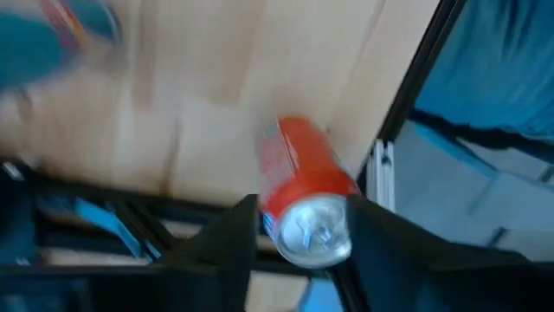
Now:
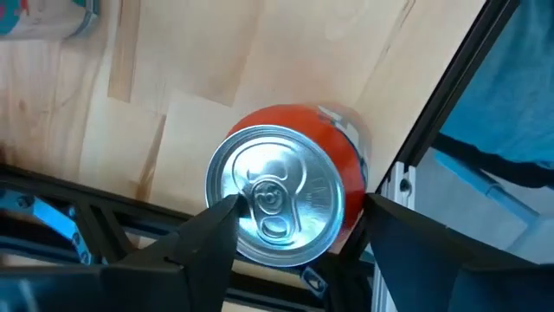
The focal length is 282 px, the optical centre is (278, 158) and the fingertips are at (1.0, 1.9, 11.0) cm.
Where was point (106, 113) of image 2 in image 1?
[131, 122]
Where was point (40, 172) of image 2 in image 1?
[78, 180]
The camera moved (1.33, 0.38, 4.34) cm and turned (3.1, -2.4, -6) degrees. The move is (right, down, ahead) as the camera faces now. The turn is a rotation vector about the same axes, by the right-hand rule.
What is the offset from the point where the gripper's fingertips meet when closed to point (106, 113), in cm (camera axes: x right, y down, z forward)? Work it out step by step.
Same point in image 1: (131, 122)
Lens distortion: small
Without the rotation = (131, 122) rotated by (-3.1, 2.4, 6) degrees = (150, 124)
Parallax in x = 150 − 106 = 44 px
Pixels from centre = 150 − 278 = -128 px
Depth = (focal length × move right − pixels from centre × move ahead) ÷ parallax = (282 × 1.33 − (-128) × 4.34) ÷ 44 = (375.06 − (-555.52)) ÷ 44 = 930.58 ÷ 44 = 21.1 cm
Right of the camera ≈ -13.0 cm
Down from the camera ≈ -3.5 cm
Offset = (right, down, depth) − fingertips = (-13.0, -3.5, 21.1) − (1.0, 1.9, 11.0) = (-14.0, -5.4, 10.1) cm
Would closing now pinch that exact spot? no
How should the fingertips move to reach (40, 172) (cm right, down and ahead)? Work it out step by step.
Same point in image 1: (78, 180)
Lens distortion: small
Without the rotation = (78, 180) rotated by (-3.1, 2.4, 6) degrees = (93, 175)
Parallax in x = 93 − 40 = 53 px
Pixels from centre = 93 − 278 = -185 px
Depth = (focal length × move right − pixels from centre × move ahead) ÷ parallax = (282 × 1.33 − (-185) × 4.34) ÷ 53 = (375.06 − (-802.9)) ÷ 53 = 1177.96 ÷ 53 = 22.2 cm
Right of the camera ≈ -19.1 cm
Down from the camera ≈ 1.1 cm
Offset = (right, down, depth) − fingertips = (-19.1, 1.1, 22.2) − (1.0, 1.9, 11.0) = (-20.1, -0.8, 11.2) cm
Would closing now pinch that exact spot? no
